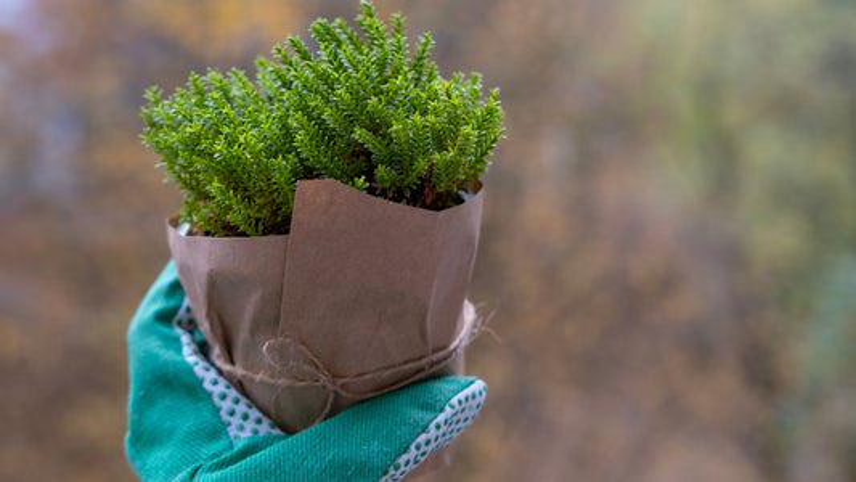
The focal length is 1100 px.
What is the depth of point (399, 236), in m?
0.399
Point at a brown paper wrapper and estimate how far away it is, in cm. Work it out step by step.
Position in the image: (334, 299)
Edge pixels: (199, 325), (469, 273)
Span in pixels = √((469 - 199)² + (325 - 273)²) = 275 px
Real span ≈ 10.3 cm
Distance = focal length · real span / span in pixels = 1100 · 10.3 / 275 = 41.2 cm
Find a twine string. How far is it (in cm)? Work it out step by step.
Position in the image: (336, 384)
Edge pixels: (224, 371), (480, 330)
Span in pixels = √((480 - 224)² + (371 - 330)²) = 259 px
Real span ≈ 9.9 cm
Distance = focal length · real span / span in pixels = 1100 · 9.9 / 259 = 42.0 cm
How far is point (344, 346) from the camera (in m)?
0.414
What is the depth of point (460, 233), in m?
0.413
